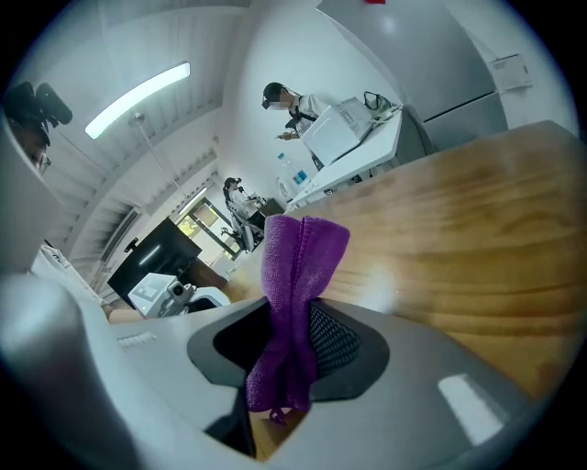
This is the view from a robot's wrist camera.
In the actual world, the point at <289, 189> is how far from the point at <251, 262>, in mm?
2333
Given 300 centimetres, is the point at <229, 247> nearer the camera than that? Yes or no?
No
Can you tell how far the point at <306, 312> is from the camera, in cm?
9.7
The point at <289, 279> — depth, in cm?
10.3
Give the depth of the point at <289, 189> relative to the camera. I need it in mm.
2745
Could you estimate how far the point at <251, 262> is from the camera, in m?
0.655
